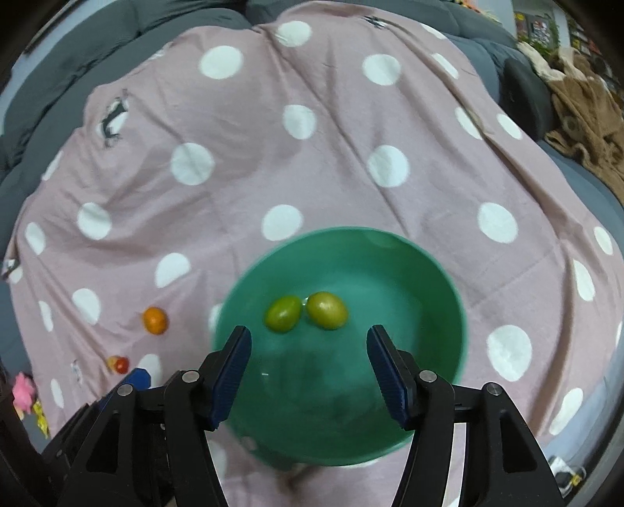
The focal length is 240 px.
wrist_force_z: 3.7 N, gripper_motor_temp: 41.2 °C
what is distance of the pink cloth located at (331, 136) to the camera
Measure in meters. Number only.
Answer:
0.367
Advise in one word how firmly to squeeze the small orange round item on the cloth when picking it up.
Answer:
Gently
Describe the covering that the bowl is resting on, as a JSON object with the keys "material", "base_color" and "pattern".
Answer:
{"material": "fabric", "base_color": "dusty pink", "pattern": "white polka dots"}
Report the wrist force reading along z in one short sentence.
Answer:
The wrist force along z is 3.7 N.
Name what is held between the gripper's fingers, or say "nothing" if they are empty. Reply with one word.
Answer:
Nothing
